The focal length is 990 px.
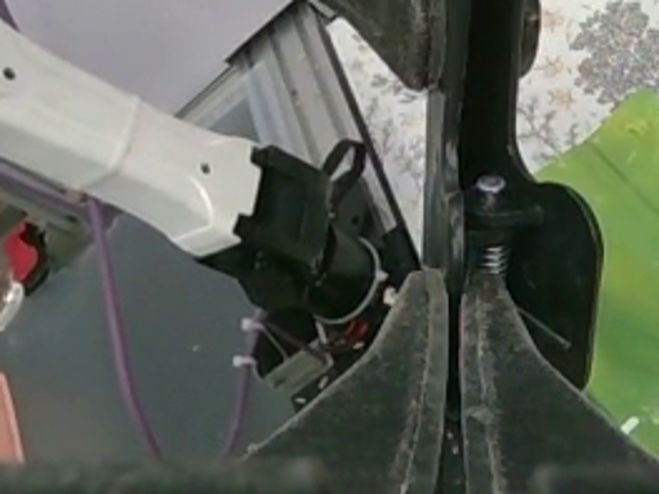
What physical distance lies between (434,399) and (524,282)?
0.063 m

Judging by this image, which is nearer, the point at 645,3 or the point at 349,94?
the point at 645,3

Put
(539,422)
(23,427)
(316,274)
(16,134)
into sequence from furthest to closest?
1. (23,427)
2. (316,274)
3. (16,134)
4. (539,422)

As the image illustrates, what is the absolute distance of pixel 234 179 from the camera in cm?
60.5

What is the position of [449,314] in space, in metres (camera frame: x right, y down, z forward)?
(0.015, 0.008, 0.123)

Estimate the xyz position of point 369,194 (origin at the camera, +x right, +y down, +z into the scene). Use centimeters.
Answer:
(3.2, -4.1, 75.4)

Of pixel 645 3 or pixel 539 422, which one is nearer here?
pixel 539 422

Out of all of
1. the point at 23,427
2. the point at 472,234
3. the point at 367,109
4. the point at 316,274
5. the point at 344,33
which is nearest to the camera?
the point at 472,234

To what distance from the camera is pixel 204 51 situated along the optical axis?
3.061ft

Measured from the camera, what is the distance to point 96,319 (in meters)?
0.921

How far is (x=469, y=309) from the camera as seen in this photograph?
122 millimetres

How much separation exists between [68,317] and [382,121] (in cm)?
36.0

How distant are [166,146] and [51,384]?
41.3 centimetres

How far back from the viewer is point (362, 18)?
0.165 meters

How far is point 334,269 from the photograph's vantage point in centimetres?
66.7

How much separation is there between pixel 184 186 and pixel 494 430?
51.0 centimetres

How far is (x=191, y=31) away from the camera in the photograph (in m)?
0.913

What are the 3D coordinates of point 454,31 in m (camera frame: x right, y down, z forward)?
(0.018, -0.031, 0.140)

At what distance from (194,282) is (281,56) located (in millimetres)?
220

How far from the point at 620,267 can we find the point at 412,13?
26.3 cm

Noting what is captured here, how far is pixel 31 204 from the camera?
0.979 meters

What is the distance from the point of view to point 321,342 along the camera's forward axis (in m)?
0.719

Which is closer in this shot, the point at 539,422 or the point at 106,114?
the point at 539,422
